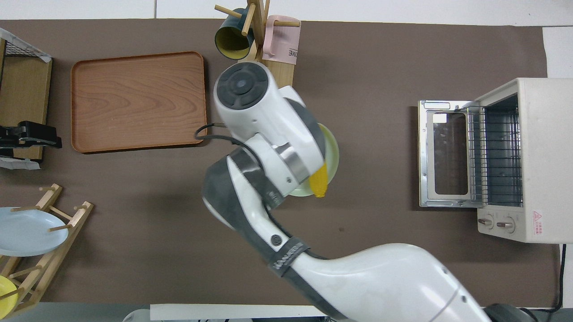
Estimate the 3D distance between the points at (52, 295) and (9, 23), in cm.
77.9
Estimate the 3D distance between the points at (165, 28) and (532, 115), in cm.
94.8
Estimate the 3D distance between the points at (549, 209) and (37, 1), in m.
1.42
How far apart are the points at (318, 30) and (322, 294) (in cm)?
75.4
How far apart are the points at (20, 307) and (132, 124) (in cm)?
52.9
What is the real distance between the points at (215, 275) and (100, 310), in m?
1.16
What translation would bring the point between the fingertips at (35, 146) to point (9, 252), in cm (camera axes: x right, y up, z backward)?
-11.5, -22.1, -7.3
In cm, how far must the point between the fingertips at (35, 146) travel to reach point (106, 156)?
27.2
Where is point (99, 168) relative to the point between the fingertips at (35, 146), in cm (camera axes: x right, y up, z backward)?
-4.2, -4.8, -26.6
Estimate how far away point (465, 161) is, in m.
0.83
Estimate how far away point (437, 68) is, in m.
0.88
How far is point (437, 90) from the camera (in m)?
0.88
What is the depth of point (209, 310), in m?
0.81
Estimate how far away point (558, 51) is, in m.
0.89
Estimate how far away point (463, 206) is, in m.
0.81
